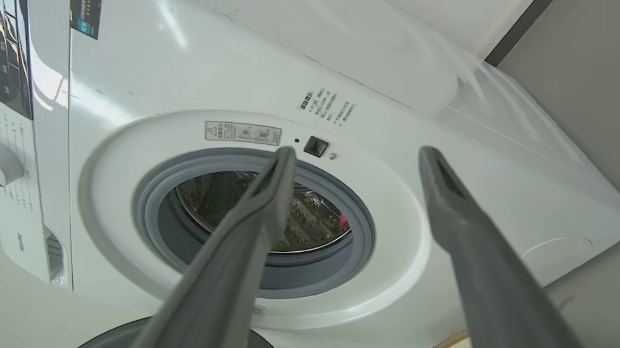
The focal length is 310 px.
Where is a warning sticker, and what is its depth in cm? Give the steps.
Location: (220, 130)
Endpoints: (204, 129), (281, 136)
Size in pixels = √((281 - 204)² + (136 - 129)²) = 77 px
True size ≈ 8.3 cm
Distance = focal length × true size / size in pixels = 310 × 8.3 / 77 = 33.4 cm
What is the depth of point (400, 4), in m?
0.819
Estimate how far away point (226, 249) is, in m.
0.073
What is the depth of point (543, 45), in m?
0.776
